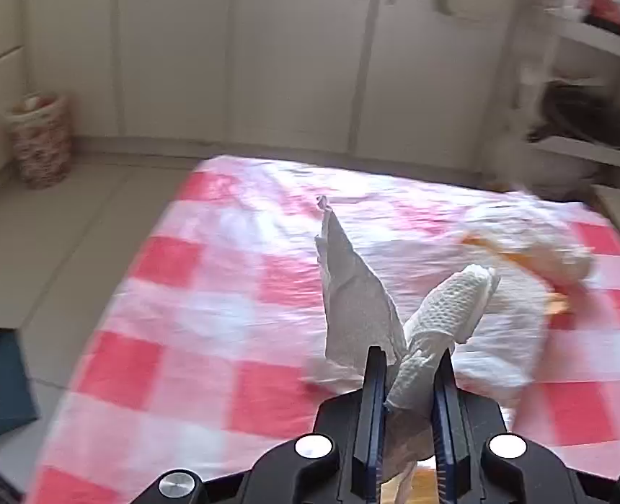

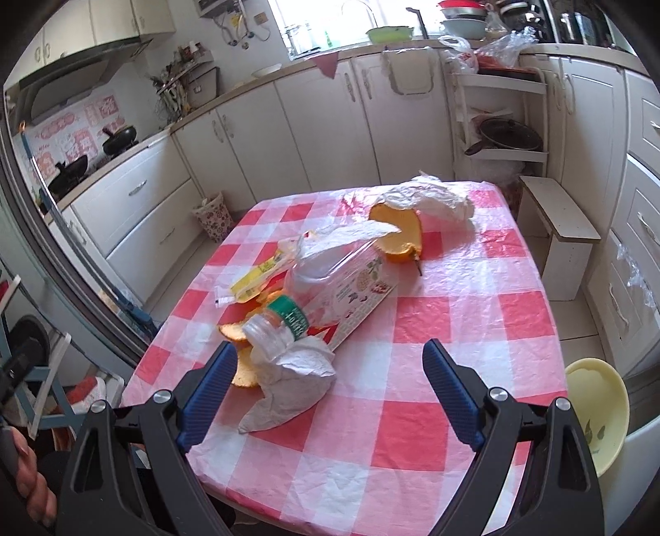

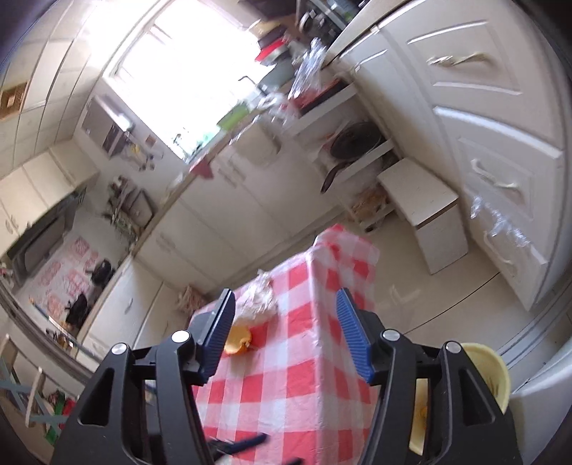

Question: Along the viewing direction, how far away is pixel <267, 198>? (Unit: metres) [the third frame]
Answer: 1.201

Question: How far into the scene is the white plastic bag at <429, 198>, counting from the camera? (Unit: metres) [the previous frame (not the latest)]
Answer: 0.300

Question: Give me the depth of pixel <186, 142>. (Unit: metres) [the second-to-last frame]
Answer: 1.165

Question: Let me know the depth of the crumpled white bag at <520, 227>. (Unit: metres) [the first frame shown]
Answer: 0.360

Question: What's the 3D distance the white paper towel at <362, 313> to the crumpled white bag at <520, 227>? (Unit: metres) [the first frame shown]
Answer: 0.295

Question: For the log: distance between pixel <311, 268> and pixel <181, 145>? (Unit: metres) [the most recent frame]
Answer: 1.678

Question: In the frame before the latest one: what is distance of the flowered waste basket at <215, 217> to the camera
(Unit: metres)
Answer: 1.324

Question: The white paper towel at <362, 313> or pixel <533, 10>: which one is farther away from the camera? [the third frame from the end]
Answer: pixel <533, 10>

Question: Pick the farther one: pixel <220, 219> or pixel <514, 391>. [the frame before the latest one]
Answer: pixel <220, 219>

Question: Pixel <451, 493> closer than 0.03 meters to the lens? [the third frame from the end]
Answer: no

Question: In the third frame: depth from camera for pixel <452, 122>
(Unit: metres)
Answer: 0.306

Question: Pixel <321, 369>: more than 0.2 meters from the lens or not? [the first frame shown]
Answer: yes

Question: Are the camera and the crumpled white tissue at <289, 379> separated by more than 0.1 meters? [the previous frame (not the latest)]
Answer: yes

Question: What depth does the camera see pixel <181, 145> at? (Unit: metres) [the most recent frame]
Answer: 1.566

